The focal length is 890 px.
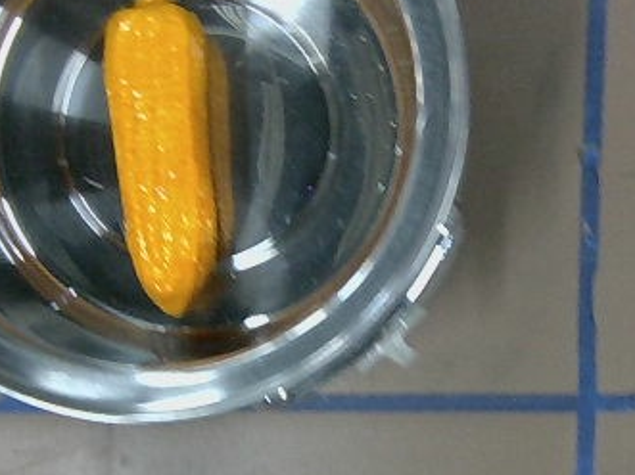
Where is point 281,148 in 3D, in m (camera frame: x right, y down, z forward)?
(-0.017, -0.041, 0.423)

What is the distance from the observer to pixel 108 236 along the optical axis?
1.378 ft

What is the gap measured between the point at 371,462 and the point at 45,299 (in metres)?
0.184

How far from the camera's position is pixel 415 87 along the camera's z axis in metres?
0.333

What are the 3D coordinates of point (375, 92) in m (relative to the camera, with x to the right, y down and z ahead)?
(0.025, -0.063, 0.393)

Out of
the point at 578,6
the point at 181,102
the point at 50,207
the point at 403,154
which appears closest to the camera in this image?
the point at 403,154

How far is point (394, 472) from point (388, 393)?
4.2 cm

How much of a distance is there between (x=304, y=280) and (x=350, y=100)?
8.5cm

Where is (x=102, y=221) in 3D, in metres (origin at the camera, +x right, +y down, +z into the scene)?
(-0.098, -0.007, 0.422)

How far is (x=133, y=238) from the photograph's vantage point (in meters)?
0.388

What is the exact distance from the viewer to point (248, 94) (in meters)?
0.425

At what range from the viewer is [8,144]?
406mm

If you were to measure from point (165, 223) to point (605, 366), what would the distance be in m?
0.232

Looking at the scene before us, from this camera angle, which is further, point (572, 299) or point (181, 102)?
point (572, 299)

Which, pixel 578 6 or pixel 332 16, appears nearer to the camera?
pixel 332 16

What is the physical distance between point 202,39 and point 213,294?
4.39 inches

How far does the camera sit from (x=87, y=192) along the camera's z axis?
0.424 m

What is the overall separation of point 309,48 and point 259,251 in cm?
9.7

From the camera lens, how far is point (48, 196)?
415 mm

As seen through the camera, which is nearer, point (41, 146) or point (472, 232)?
point (41, 146)

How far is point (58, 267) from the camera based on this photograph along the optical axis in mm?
403

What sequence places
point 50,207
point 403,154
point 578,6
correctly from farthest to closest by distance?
point 578,6 → point 50,207 → point 403,154

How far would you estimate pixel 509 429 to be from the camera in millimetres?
449
